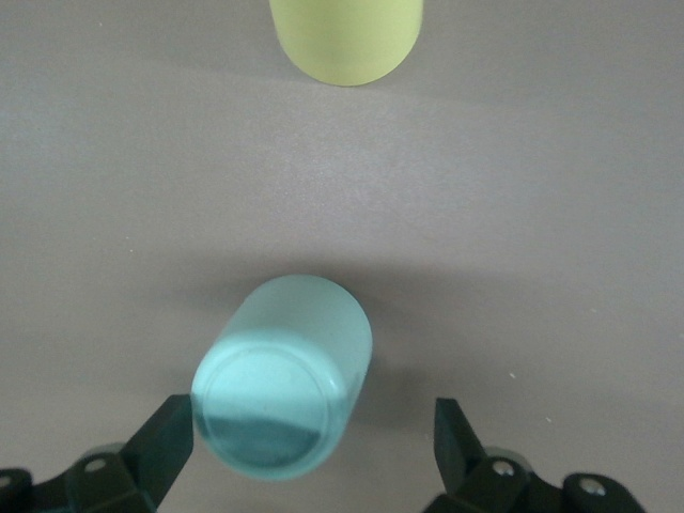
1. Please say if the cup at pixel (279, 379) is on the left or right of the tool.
left
